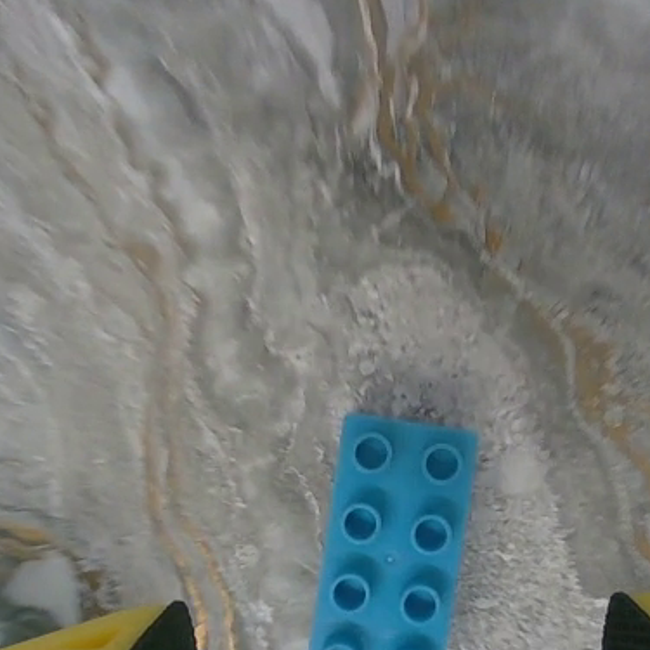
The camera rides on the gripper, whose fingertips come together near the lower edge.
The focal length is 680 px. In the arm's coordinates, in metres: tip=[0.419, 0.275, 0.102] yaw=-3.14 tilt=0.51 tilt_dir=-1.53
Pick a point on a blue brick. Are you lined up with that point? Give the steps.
Blue brick: at (392, 557)
Where the gripper would land: (403, 547)
Offset right in the image ≈ -0.002 m
Offset up in the image ≈ -0.002 m
Image right, in the arm's axes = (cos(yaw), sin(yaw)) = (cos(-3.14), sin(-3.14)) = (-1.000, -0.002)
Image up, in the arm's axes = (-sin(yaw), cos(yaw)) = (0.002, -1.000)
Move = offset right × image right + offset up × image up = -0.002 × (-1.000, -0.002) + (-0.002) × (0.002, -1.000) = (0.002, 0.002) m
Target = tip + move = (0.419, 0.275) + (0.002, 0.002) = (0.421, 0.277) m
Distance to move = √(0.002² + 0.002²) = 0.003 m
Lined up (within 0.02 m)? 0.003 < 0.02, so yes
